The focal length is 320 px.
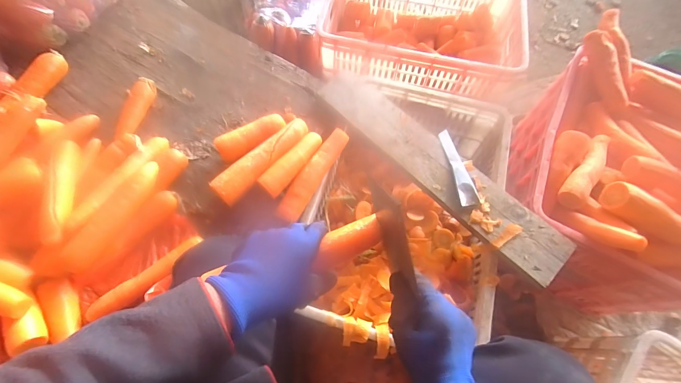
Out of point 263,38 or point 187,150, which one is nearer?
point 187,150

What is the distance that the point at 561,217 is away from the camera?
1.961 feet

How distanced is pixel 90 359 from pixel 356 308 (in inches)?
15.86

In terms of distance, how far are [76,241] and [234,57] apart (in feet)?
1.60

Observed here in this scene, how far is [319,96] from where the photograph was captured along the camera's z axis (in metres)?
0.69

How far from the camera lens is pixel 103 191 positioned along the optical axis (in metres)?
0.53

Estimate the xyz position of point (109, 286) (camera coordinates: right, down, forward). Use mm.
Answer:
(-378, 156, 523)

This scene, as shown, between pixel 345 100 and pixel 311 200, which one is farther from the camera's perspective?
pixel 345 100

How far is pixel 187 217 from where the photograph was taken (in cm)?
56.3

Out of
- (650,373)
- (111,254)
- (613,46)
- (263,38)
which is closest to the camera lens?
(111,254)

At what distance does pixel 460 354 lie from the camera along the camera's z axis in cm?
30.8

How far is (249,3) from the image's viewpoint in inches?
44.66

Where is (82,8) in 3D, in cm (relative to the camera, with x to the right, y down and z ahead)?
(-57.2, -40.5, 70.8)

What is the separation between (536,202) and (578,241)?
94 millimetres

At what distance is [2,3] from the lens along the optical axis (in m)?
0.63

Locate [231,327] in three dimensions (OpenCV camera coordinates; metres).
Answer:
(-0.096, 0.119, 0.280)

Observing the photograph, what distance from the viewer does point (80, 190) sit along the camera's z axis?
21.04 inches

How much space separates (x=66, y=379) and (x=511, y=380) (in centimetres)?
42.7

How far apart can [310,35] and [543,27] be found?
917mm

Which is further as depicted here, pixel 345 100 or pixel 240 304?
pixel 345 100

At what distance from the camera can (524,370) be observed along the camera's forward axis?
361mm

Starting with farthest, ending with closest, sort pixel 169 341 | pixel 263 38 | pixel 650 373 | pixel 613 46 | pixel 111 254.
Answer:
1. pixel 263 38
2. pixel 613 46
3. pixel 650 373
4. pixel 111 254
5. pixel 169 341

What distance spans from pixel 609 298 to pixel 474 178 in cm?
40.8
